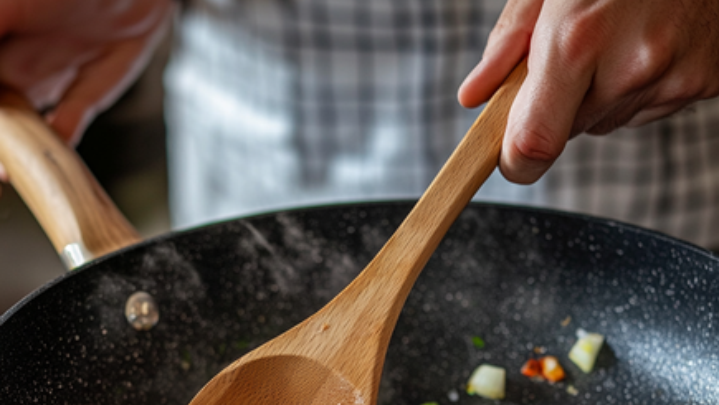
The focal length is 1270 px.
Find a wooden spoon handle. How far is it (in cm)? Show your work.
Pixel: (435, 212)
Edge pixels: (366, 318), (524, 60)
Apparent size = √((524 − 366)² + (318 − 60)²) = 303 px
Real size ≈ 10.3 cm
Distance from the camera = focal length × real size / apparent size = 1270 × 10.3 / 303 = 43.2 cm
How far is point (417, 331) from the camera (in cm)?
50.4
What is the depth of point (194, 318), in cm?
48.5
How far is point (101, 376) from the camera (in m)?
0.453
